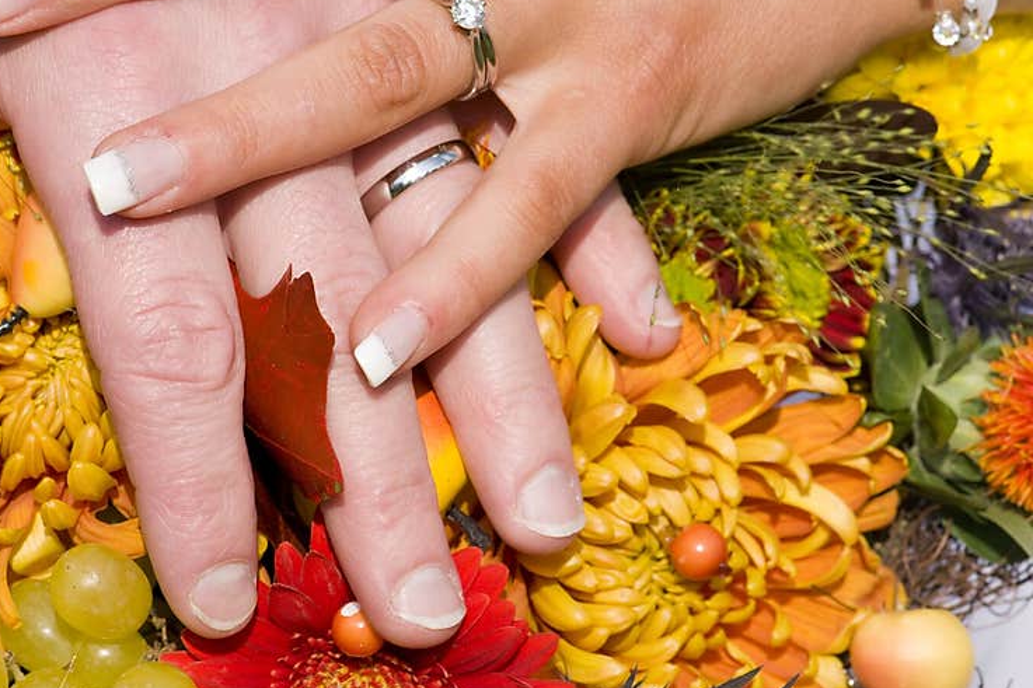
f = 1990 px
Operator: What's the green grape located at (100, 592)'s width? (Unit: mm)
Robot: 16 mm
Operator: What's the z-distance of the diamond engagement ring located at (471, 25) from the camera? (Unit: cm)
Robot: 32.7 cm
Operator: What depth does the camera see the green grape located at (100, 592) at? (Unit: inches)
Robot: 12.0 in
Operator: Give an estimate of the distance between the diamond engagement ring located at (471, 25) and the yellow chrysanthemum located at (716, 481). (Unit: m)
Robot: 0.087 m
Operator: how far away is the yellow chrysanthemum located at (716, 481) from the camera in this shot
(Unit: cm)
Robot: 33.5 cm
